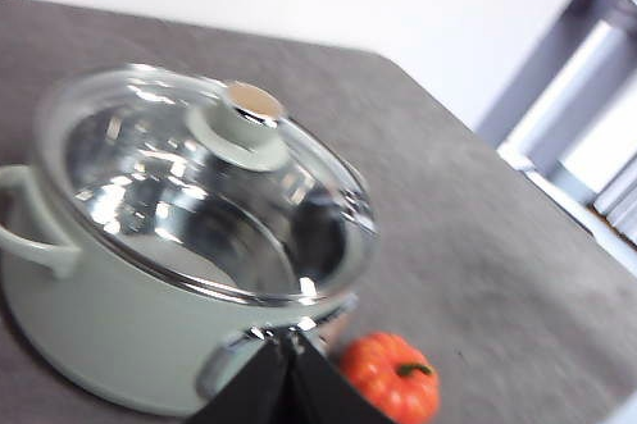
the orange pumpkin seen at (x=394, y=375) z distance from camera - 45cm
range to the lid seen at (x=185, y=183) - 49cm
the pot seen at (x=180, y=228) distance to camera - 51cm
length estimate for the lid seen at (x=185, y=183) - 24cm
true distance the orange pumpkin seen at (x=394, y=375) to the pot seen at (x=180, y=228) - 22cm
